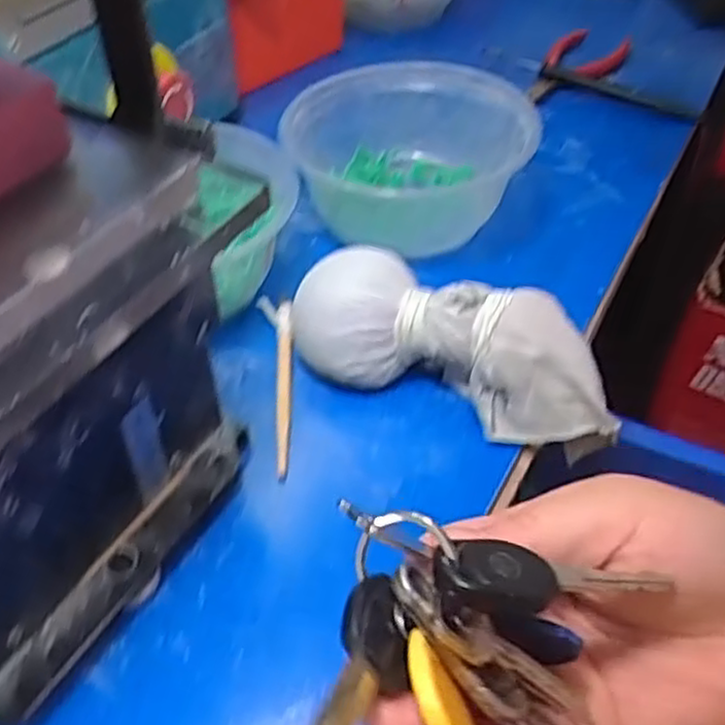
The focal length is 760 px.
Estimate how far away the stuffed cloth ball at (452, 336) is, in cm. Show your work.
Edge pixels: (290, 311), (605, 392)
Real size ~ 14.5 cm
Size in pixels = sqrt((605 - 290)**2 + (392 - 311)**2) = 325 px
Depth = focal length * real size / size in pixels = 760 * 14.5 / 325 = 33.9 cm
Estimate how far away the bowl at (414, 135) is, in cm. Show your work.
Edge pixels: (277, 136), (542, 136)
Real size ~ 15.1 cm
Size in pixels = 542 - 277 = 265 px
Depth = focal length * real size / size in pixels = 760 * 15.1 / 265 = 43.3 cm
